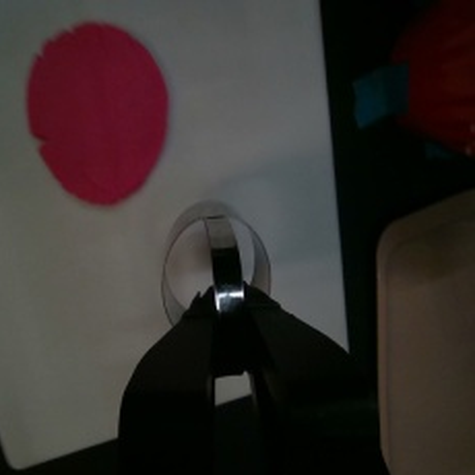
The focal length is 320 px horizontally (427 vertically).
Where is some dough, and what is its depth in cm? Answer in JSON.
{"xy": [98, 110], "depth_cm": 18.5}
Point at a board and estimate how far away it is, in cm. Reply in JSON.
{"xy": [257, 124], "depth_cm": 19.8}
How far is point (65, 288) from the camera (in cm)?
20.3
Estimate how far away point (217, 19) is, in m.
0.185
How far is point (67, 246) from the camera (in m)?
0.199
